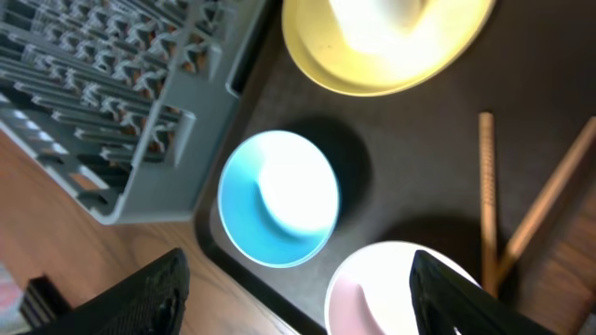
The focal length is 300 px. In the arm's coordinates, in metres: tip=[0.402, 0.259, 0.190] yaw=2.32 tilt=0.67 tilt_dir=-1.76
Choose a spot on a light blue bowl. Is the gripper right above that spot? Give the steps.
Light blue bowl: at (277, 192)
Spot straight below the gripper: (388, 224)
Error right in the picture: about -0.111 m
Error up in the picture: about 0.029 m
Picture right, in the arm's axes = (cos(yaw), sin(yaw)) = (cos(2.32), sin(2.32)) = (-0.681, 0.732)
Picture up, in the arm's axes = (-sin(yaw), cos(yaw)) = (-0.732, -0.681)
Move = error right * picture right + error up * picture up = -0.111 * (-0.681, 0.732) + 0.029 * (-0.732, -0.681) = (0.054, -0.101) m
New position = tip + move = (0.402, 0.259) + (0.054, -0.101) = (0.456, 0.158) m
Distance to move = sqrt(0.054^2 + (-0.101)^2) = 0.115 m
Lined up (within 0.02 m)? 0.115 >= 0.02, so no
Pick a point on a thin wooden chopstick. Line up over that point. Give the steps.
Thin wooden chopstick: at (485, 119)
Spot straight below the gripper: (388, 224)
Error right in the picture: about 0.078 m
Error up in the picture: about 0.085 m
Picture right, in the arm's axes = (cos(yaw), sin(yaw)) = (cos(2.32), sin(2.32)) = (-0.681, 0.732)
Picture up, in the arm's axes = (-sin(yaw), cos(yaw)) = (-0.732, -0.681)
Move = error right * picture right + error up * picture up = 0.078 * (-0.681, 0.732) + 0.085 * (-0.732, -0.681) = (-0.115, -0.001) m
New position = tip + move = (0.402, 0.259) + (-0.115, -0.001) = (0.287, 0.258) m
Distance to move = sqrt((-0.115)^2 + (-0.001)^2) = 0.115 m
Lined up to begin with (within 0.02 m)? 0.115 >= 0.02, so no
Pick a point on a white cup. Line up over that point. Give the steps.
White cup: at (377, 21)
Spot straight below the gripper: (388, 224)
Error right in the picture: about 0.001 m
Error up in the picture: about 0.171 m
Picture right, in the arm's axes = (cos(yaw), sin(yaw)) = (cos(2.32), sin(2.32)) = (-0.681, 0.732)
Picture up, in the arm's axes = (-sin(yaw), cos(yaw)) = (-0.732, -0.681)
Move = error right * picture right + error up * picture up = 0.001 * (-0.681, 0.732) + 0.171 * (-0.732, -0.681) = (-0.126, -0.116) m
New position = tip + move = (0.402, 0.259) + (-0.126, -0.116) = (0.276, 0.143) m
Distance to move = sqrt((-0.126)^2 + (-0.116)^2) = 0.171 m
Lined up to begin with (within 0.02 m)? 0.171 >= 0.02, so no
